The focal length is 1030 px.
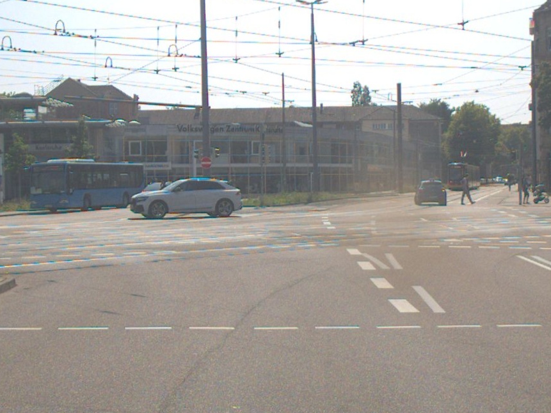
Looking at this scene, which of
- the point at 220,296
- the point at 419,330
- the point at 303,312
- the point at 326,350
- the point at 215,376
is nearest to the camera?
the point at 215,376

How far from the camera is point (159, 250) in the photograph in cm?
2268

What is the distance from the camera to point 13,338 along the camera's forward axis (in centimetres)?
1042

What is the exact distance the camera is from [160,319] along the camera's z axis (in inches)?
471

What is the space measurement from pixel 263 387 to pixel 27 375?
2002mm

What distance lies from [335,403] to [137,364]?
2346mm

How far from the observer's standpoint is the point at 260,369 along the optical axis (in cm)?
869

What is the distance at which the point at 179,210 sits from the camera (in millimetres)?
45136

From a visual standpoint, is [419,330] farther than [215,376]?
Yes

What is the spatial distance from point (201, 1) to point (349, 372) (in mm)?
48868

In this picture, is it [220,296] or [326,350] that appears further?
[220,296]

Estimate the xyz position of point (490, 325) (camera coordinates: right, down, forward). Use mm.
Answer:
(2425, 1284, 11687)

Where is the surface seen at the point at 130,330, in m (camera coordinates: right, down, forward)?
(-1.54, 1.25, 10.96)

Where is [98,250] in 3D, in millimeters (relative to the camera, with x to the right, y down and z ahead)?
(-3985, 953, 23281)

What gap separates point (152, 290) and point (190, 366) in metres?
6.36

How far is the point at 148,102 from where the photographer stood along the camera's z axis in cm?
5657

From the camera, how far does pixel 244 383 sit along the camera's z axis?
8.03 meters

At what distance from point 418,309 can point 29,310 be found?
4824mm

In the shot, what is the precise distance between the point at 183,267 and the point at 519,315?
7765mm

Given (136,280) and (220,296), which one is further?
(136,280)

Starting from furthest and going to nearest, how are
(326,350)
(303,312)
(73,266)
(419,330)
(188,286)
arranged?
(73,266) > (188,286) > (303,312) > (419,330) > (326,350)

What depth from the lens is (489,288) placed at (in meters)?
15.6

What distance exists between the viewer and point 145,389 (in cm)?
782
